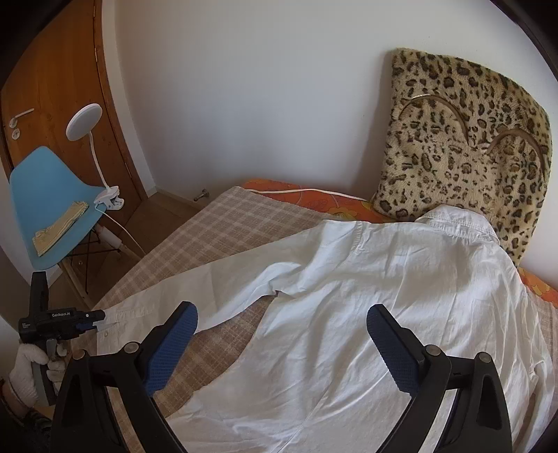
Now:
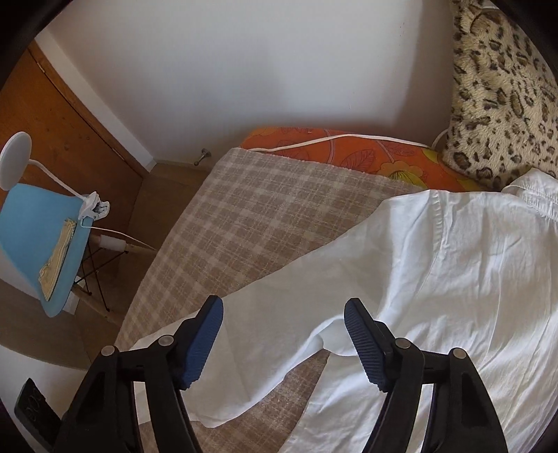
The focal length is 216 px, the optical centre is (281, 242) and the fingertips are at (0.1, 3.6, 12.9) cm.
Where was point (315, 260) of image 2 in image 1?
[276, 245]
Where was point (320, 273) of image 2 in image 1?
[278, 251]
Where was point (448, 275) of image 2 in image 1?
[360, 263]
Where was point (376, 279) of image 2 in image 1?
[310, 255]
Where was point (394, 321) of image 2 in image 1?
[318, 278]
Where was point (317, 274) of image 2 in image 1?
[276, 251]
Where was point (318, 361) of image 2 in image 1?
[267, 302]
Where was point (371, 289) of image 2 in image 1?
[306, 260]
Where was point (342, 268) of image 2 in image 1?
[291, 249]
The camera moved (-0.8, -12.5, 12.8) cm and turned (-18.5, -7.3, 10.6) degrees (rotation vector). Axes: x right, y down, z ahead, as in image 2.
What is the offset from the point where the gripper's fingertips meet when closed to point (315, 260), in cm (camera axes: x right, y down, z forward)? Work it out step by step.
Same point in image 1: (276, 245)
Lens distortion: small
Without the rotation = (276, 245) rotated by (18.5, 7.3, -10.6) degrees = (298, 171)
Shift in y = 171 - 260 = -89 px
Pixels from centre = 171 - 242 = -71 px
Depth = (focal length * move down - pixels from centre * move ahead) / shift = (216 * (-12.5) - (-71) * 12.8) / (-89) = (-2700 - (-908.8)) / (-89) = -1791.2 / (-89) = 20.1 cm
Right of the camera = (x - centre x) * depth / focal length = (315 - 281) * 20.1 / 216 = 3.2 cm
Down from the camera = (y - centre y) * depth / focal length = (260 - 242) * 20.1 / 216 = 1.7 cm
Offset = (right, down, depth) - fingertips = (3.2, 1.7, 20.1) - (0.1, 3.6, 12.9) = (3.1, -1.9, 7.2) cm
Is that point where the fingertips would close? no
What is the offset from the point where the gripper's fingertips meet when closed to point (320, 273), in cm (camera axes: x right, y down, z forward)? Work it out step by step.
Same point in image 1: (278, 251)
Lens distortion: small
Without the rotation = (278, 251) rotated by (18.5, 7.3, -10.6) degrees = (301, 178)
Shift in y = 178 - 273 = -95 px
Pixels from centre = 178 - 242 = -64 px
Depth = (focal length * move down - pixels from centre * move ahead) / shift = (216 * (-12.5) - (-64) * 12.8) / (-95) = (-2700 - (-819.2)) / (-95) = -1880.8 / (-95) = 19.8 cm
Right of the camera = (x - centre x) * depth / focal length = (320 - 281) * 19.8 / 216 = 3.6 cm
Down from the camera = (y - centre y) * depth / focal length = (273 - 242) * 19.8 / 216 = 2.8 cm
Offset = (right, down, depth) - fingertips = (3.6, 2.8, 19.8) - (0.1, 3.6, 12.9) = (3.5, -0.8, 6.9) cm
Is that point where the fingertips would close? no
